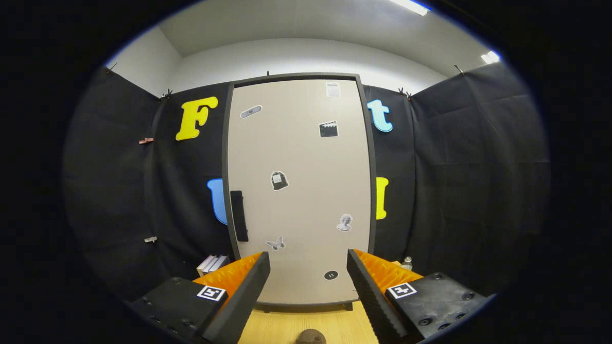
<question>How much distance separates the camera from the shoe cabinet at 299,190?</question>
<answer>~42.7 cm.</answer>
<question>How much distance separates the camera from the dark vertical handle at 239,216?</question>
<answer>~42.1 cm.</answer>
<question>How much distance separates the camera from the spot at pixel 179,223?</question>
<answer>~72.7 cm.</answer>
